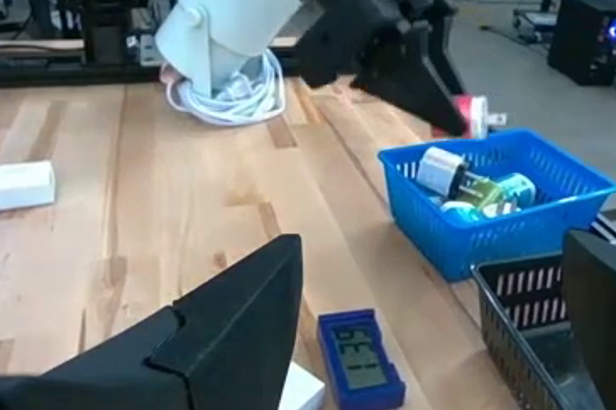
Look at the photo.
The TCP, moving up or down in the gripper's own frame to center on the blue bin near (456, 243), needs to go 11.6 cm down.
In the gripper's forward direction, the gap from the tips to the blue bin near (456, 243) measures 23.0 cm.
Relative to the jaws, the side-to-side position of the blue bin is 3.1 cm to the right.
